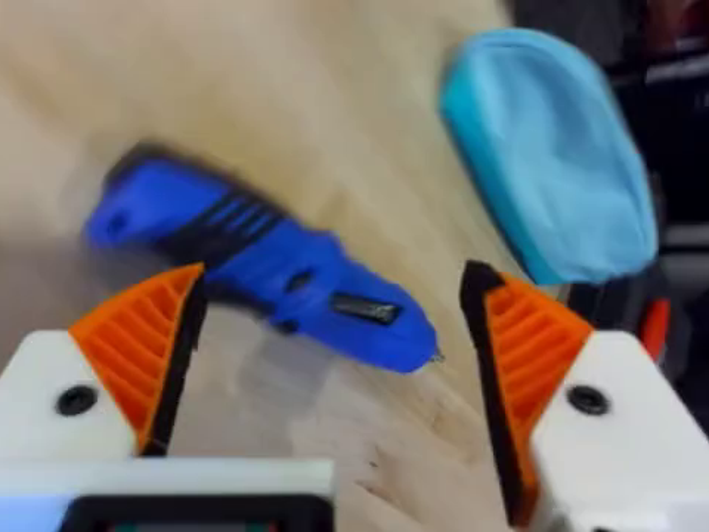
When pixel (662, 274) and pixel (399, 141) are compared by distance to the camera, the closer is pixel (399, 141).
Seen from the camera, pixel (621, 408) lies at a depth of 118 millimeters.
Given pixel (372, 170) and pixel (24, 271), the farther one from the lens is pixel (372, 170).
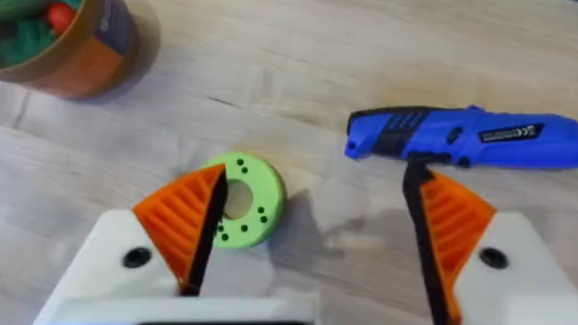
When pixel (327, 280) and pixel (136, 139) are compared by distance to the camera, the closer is pixel (327, 280).
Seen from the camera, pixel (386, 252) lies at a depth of 326 millimeters.
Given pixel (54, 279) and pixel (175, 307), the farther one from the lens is pixel (54, 279).
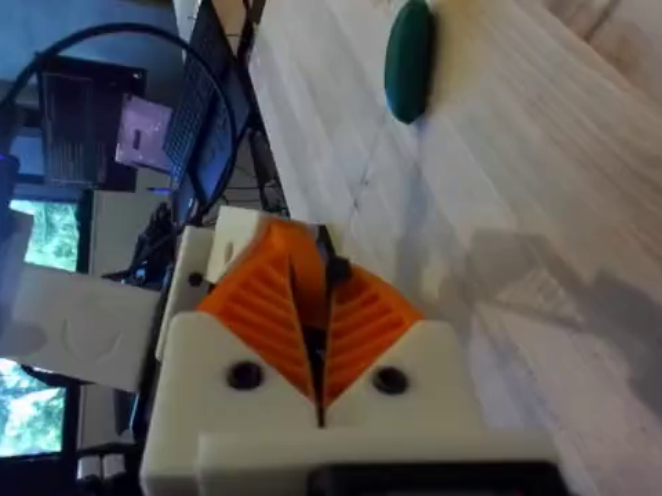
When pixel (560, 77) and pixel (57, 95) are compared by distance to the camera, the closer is pixel (560, 77).
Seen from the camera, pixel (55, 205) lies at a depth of 3204 millimeters.
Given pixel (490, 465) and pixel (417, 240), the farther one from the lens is pixel (417, 240).
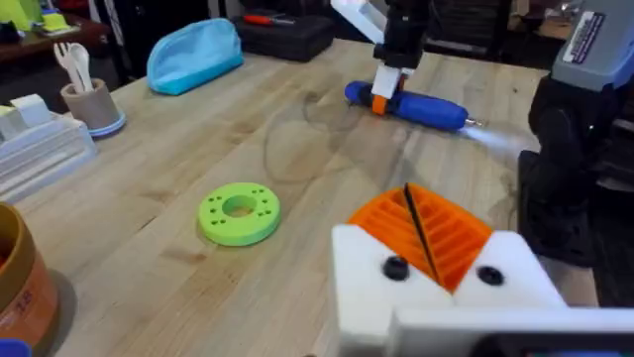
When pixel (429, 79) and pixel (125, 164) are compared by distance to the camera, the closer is pixel (125, 164).
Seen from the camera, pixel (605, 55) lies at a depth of 301 millimeters.
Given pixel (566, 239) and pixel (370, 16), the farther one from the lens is pixel (370, 16).
